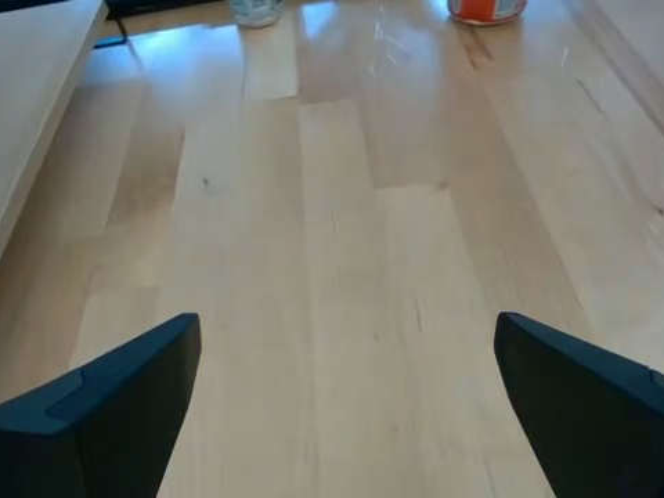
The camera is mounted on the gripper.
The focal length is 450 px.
Prompt: What depth would a depth sensor at the camera report for the spot at (417, 31) (metres)? Number only.
Response: 0.402

Prompt: Please determine how far apart the spot at (127, 446) and the spot at (403, 227) are. I need it in metres. Number only.
Response: 0.224

Prompt: Is it more than 0.1 m from the camera to the spot at (616, 105)?
Response: Yes.

Prompt: If I'm looking through this camera, how far away is the spot at (86, 323) (metres)? Number only.
Response: 0.255

Prompt: is the spot at (403, 227) nearer to camera compared to the spot at (127, 446)
Response: No.

